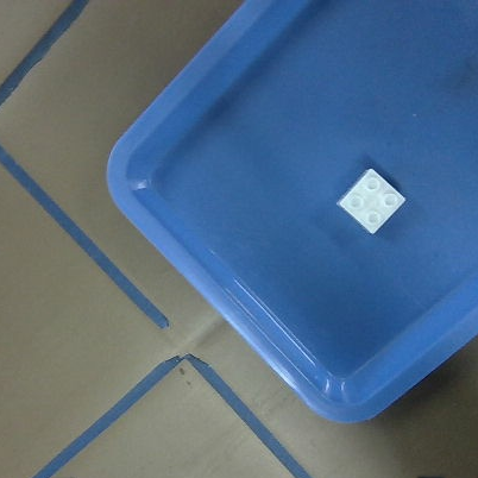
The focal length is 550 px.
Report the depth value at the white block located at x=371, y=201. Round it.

38 cm.

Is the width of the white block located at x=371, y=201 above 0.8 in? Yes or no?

yes

